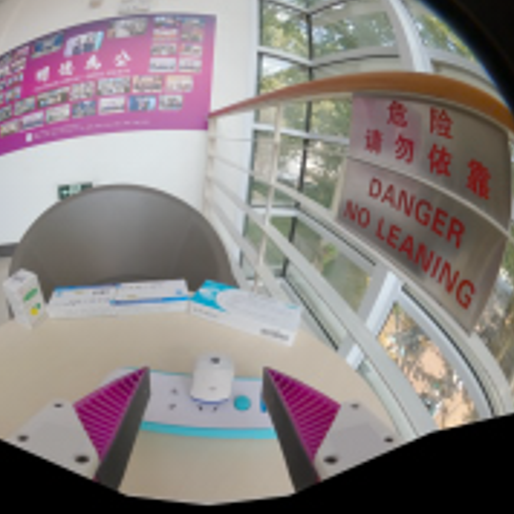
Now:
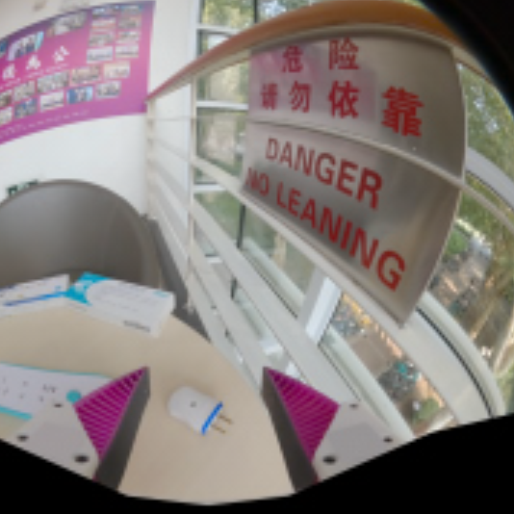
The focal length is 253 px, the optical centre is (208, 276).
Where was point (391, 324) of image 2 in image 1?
[462, 334]
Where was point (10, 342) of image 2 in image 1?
[122, 343]
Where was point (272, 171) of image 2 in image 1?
[374, 207]
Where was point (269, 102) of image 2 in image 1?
[374, 146]
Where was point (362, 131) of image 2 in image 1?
[452, 188]
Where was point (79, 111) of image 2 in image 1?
[140, 119]
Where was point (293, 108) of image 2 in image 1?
[397, 157]
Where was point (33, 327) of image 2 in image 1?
[152, 329]
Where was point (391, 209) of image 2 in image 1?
[468, 249]
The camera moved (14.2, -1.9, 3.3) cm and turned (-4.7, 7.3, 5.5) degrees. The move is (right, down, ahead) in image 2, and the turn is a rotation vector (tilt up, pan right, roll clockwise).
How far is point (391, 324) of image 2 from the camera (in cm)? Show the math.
In image 1: (462, 334)
Lens distortion: too large to triangulate
Depth ≈ 20.7 cm
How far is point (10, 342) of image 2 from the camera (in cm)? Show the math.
In image 1: (122, 343)
Lens distortion: too large to triangulate
Depth ≈ 26.7 cm
